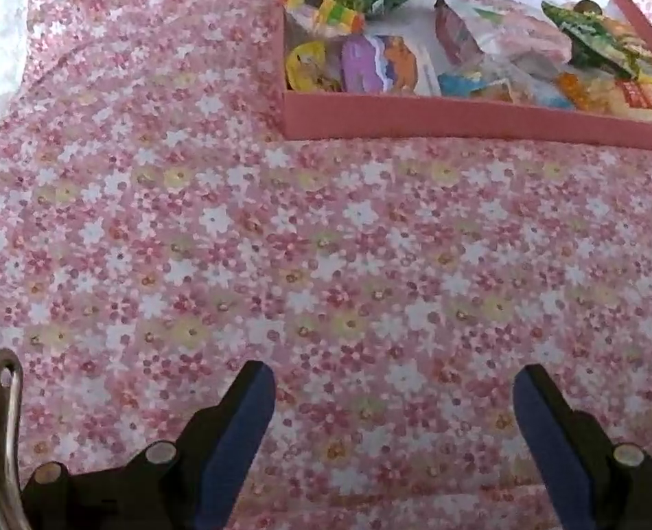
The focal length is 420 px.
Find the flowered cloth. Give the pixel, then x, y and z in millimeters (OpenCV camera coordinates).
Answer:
(340, 257), at (6, -3, 168)

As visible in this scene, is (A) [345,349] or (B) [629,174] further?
(B) [629,174]

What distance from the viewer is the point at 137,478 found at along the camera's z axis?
6.9 cm

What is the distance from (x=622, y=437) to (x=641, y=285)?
78 mm

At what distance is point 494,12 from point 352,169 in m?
0.13

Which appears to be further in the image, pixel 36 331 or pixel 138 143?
pixel 138 143

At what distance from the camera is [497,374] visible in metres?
0.15

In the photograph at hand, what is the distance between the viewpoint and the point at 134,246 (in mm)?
168

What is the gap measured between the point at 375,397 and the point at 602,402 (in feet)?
0.32

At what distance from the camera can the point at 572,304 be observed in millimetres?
162

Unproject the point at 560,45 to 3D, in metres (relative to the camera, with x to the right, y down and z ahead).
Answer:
(0.131, -0.129, 0.191)

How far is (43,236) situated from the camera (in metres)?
0.17

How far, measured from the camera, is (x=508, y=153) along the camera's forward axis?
0.19 meters

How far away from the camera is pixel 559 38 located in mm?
192

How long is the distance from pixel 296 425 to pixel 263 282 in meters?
0.06

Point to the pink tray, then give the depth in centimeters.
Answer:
(477, 123), 18.6 centimeters

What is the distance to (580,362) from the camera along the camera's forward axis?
0.15m

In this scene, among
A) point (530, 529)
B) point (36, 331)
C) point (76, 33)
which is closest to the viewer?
point (530, 529)

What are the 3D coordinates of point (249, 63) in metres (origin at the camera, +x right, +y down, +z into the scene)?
(-0.046, -0.111, 0.214)
